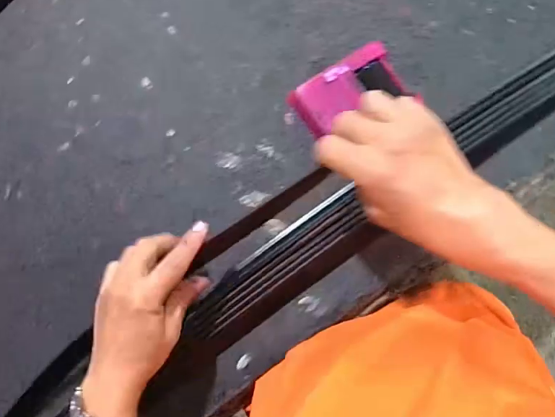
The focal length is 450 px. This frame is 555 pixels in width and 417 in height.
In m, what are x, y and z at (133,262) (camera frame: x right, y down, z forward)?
(-0.126, 0.043, 0.371)

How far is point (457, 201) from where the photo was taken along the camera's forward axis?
29.3 centimetres

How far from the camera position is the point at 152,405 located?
446 mm

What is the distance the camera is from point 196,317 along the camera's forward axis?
0.447 meters

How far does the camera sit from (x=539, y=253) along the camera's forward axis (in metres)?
0.271

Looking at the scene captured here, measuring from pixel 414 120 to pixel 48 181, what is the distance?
0.403m

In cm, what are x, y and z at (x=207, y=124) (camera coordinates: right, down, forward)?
(-7.7, -9.1, 47.6)

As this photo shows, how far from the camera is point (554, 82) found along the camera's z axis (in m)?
0.448

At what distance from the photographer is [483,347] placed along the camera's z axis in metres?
0.323

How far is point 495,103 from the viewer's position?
455 millimetres

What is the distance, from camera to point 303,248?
446 mm

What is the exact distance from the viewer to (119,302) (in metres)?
0.353

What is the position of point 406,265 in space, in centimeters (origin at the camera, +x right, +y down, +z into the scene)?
(14.6, 6.3, 48.7)
